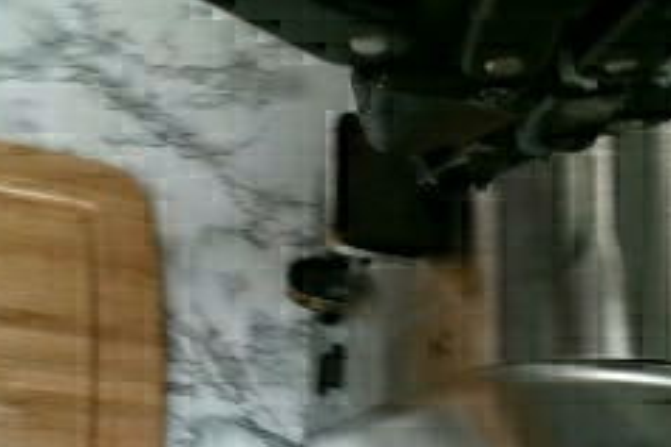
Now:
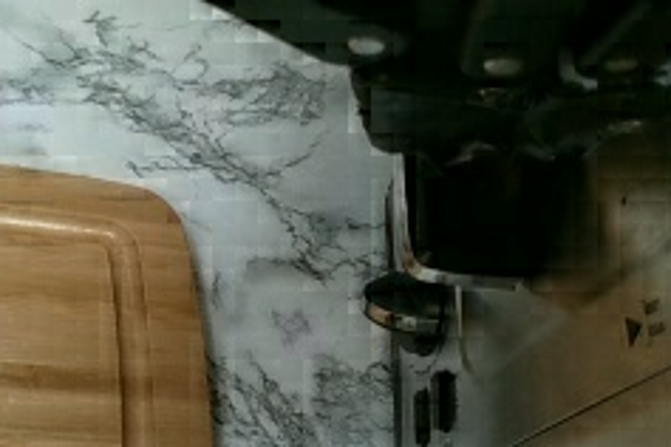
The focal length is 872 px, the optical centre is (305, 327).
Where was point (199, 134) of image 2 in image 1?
[166, 114]
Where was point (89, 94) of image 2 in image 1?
[73, 74]
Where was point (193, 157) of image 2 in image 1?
[161, 134]
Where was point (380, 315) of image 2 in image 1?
[295, 295]
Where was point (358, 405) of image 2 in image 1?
[282, 354]
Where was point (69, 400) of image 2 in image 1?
[51, 339]
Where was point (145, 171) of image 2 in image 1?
[119, 146]
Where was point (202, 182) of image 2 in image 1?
[167, 158]
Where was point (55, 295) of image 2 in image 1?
[42, 254]
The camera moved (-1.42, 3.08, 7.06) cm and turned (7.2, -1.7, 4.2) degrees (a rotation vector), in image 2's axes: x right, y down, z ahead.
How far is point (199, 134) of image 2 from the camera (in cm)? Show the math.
Same point in image 1: (166, 114)
Lens distortion: small
With the camera's turn undone = (166, 114) rotated by (-7.2, 1.7, -4.2) degrees = (184, 237)
Disparity in y = 237 - 134 = 103 px
Pixels from centre = 237 - 327 = -90 px
Depth = (focal length * move down - pixels from centre * move ahead) / disparity = (872 * 3.08 - (-90) * 7.06) / 103 = (2685.76 - (-635.4)) / 103 = 3321.16 / 103 = 32.2 cm
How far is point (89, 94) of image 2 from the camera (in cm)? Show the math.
Same point in image 1: (73, 74)
Lens distortion: small
With the camera's turn undone = (73, 74) rotated by (-7.2, 1.7, -4.2) degrees = (93, 206)
Disparity in y = 206 - 94 = 112 px
Pixels from centre = 206 - 327 = -121 px
Depth = (focal length * move down - pixels from centre * move ahead) / disparity = (872 * 3.08 - (-121) * 7.06) / 112 = (2685.76 - (-854.26)) / 112 = 3540.02 / 112 = 31.6 cm
